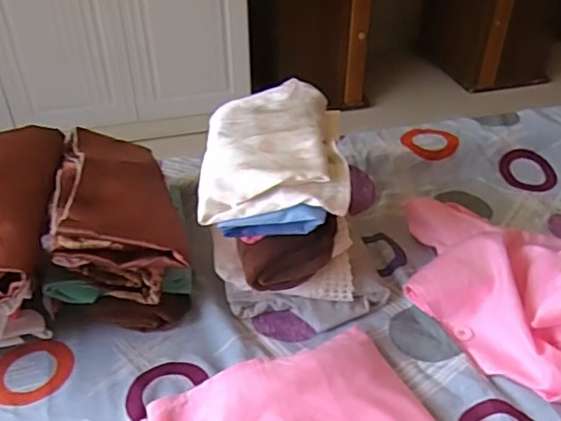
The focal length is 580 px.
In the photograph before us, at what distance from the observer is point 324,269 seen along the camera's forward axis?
734 millimetres

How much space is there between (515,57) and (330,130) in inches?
56.03

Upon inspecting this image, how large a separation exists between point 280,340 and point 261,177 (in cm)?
20.6

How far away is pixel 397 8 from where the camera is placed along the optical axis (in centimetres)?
212.1

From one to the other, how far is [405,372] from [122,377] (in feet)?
1.072

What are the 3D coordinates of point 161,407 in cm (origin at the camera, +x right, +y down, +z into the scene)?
(-12.8, 21.1, 62.2)

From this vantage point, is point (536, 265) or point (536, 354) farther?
point (536, 265)

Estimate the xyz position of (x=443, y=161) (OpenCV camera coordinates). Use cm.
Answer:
(27.3, -8.2, 97.0)

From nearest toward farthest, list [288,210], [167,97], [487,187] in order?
[288,210]
[487,187]
[167,97]

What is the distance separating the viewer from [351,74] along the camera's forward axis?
72.66 inches

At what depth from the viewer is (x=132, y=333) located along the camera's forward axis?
2.348 ft

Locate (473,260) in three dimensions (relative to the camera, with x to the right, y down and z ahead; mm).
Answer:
(245, 64, 737)

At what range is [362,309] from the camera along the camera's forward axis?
2.406 ft

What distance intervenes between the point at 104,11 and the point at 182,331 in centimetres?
109.8

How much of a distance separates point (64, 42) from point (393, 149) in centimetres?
102.3

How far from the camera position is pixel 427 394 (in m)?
0.646

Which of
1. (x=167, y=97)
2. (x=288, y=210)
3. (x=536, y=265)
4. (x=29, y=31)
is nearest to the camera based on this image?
(x=288, y=210)

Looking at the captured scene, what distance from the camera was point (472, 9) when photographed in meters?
1.892

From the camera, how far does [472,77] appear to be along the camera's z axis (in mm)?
1997

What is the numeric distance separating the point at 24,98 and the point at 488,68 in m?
1.428

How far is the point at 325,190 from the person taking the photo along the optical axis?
2.094 ft

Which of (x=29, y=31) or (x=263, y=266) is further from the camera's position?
(x=29, y=31)

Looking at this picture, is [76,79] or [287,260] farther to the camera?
[76,79]
